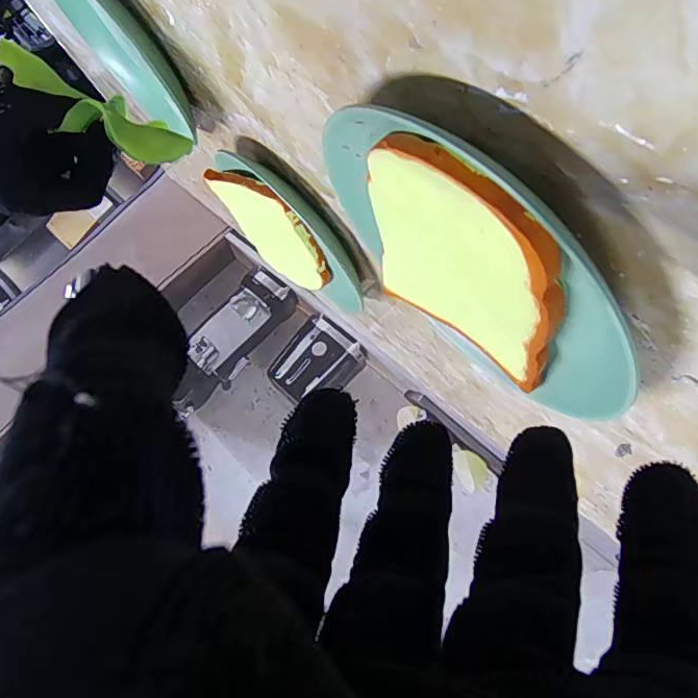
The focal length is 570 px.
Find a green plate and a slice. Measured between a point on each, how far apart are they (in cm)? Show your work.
Green plate: pixel (588, 388), depth ~ 25.8 cm
Slice: pixel (472, 257), depth ~ 23.8 cm
Offset across the image ~ 7.9 cm
Depth offset = 25.8 - 23.8 = 2.0 cm
Total distance = sqrt(offset across the image**2 + depth offset**2) = sqrt(7.9**2 + 2.0**2) = 8.1 cm
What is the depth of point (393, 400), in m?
0.687
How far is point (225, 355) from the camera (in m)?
0.774
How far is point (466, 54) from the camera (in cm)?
17.6
